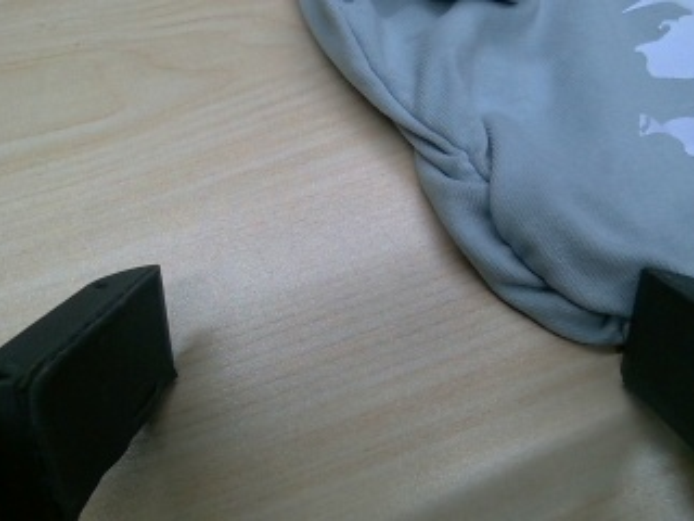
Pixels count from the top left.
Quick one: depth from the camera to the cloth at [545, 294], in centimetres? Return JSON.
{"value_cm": 9.8}
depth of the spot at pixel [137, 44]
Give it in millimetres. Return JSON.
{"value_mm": 139}
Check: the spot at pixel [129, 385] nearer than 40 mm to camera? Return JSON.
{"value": false}
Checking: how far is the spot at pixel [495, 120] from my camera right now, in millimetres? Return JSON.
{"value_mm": 110}
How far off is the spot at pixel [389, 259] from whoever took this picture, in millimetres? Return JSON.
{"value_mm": 107}
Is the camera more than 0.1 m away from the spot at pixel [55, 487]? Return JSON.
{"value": false}
